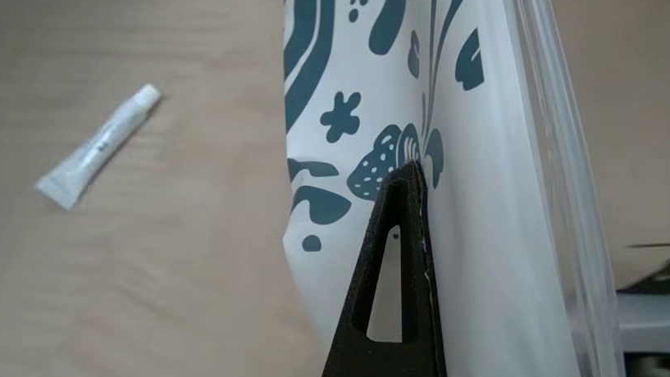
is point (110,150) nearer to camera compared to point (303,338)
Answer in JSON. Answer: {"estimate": false}
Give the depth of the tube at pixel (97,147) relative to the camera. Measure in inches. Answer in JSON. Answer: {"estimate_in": 10.7}
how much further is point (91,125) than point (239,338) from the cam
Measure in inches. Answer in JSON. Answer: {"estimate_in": 3.1}
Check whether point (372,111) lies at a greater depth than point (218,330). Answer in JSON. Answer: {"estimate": false}
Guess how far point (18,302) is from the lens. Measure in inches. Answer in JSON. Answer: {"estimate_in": 10.0}
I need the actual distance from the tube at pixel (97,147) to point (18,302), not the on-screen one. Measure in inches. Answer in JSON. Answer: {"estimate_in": 3.1}
